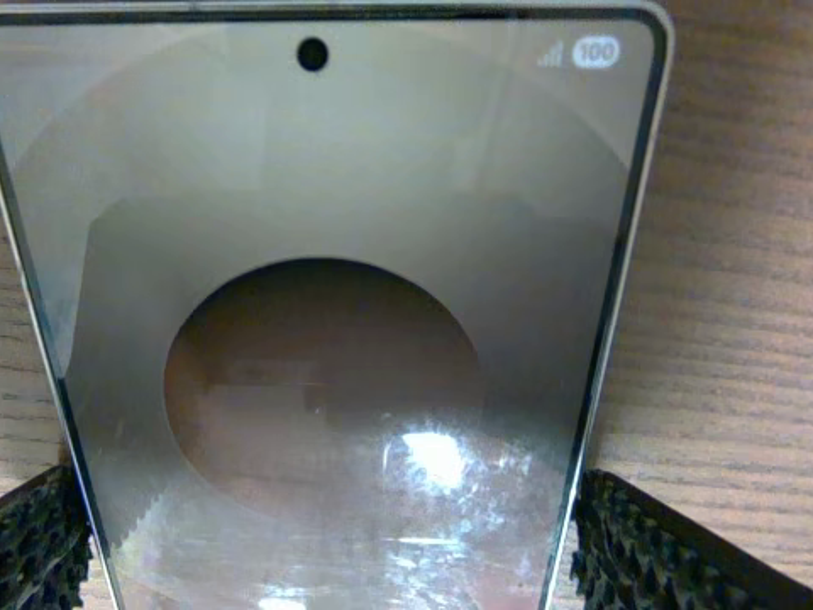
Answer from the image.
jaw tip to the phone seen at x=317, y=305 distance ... 38 mm
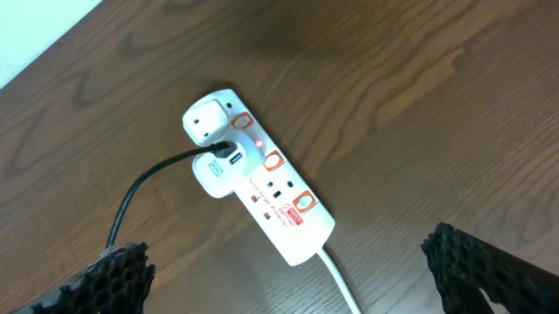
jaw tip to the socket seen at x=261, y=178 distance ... 208 mm
